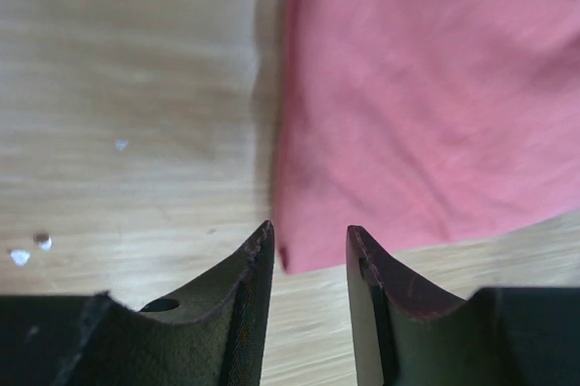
[request] Along the approach vector, what's the offset from the TCP to the pink cloth near x=464, y=99?
A) 14.4 cm
B) 7.0 cm
[reply] B) 7.0 cm
[request] Is the pink cloth near x=464, y=99 left or right of the gripper, and by how much?
A) left 7.3 cm
B) right 7.3 cm
[reply] B) right 7.3 cm
